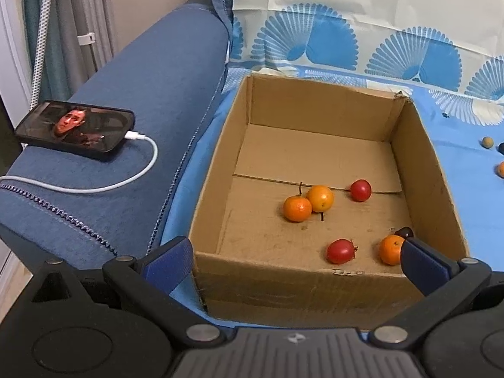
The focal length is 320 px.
Q1. distance from camera to the brown cardboard box?
1) 26 centimeters
2) 8 centimeters
3) 17 centimeters
4) 12 centimeters
A1. 1

Q2. Measure the width of the small orange fruit at (296, 208) from the image.
1) 7 centimeters
2) 4 centimeters
A2. 2

